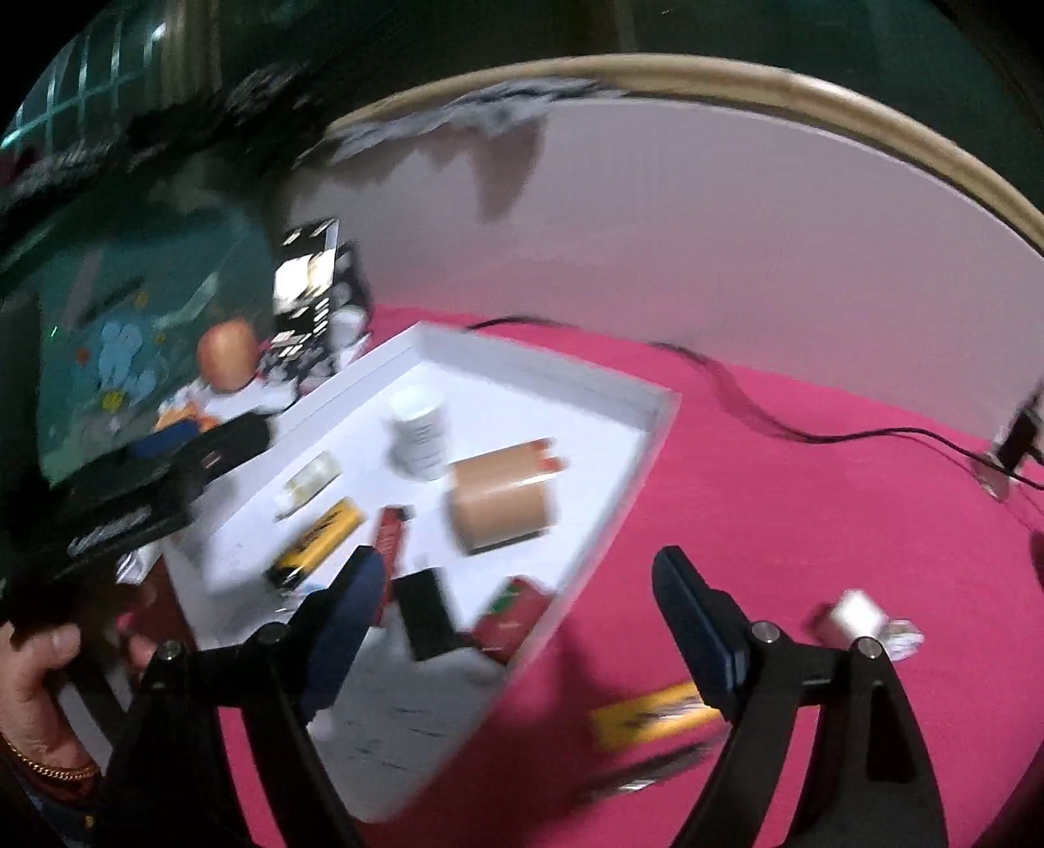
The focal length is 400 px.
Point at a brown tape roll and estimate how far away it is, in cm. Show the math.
Pixel: (499, 505)
Edge pixels: (495, 451), (520, 540)
Size in pixels = √((520 - 495)² + (540 - 451)²) = 92 px
Real size ≈ 5.1 cm
Depth = focal length × real size / size in pixels = 400 × 5.1 / 92 = 22.2 cm
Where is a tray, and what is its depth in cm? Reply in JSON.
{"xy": [541, 365], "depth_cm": 31.5}
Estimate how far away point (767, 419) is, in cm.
29.1
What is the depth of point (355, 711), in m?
0.156
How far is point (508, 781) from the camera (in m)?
0.132
